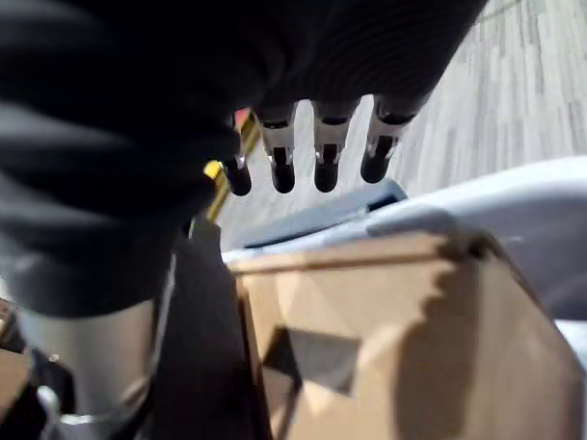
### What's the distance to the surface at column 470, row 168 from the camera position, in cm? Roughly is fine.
approx. 75 centimeters

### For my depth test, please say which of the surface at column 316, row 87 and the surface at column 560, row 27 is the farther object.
the surface at column 560, row 27

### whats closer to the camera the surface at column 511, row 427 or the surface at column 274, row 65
the surface at column 274, row 65

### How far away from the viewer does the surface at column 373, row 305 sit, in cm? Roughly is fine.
approx. 9 centimeters

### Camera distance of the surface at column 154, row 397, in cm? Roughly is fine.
approx. 7 centimeters

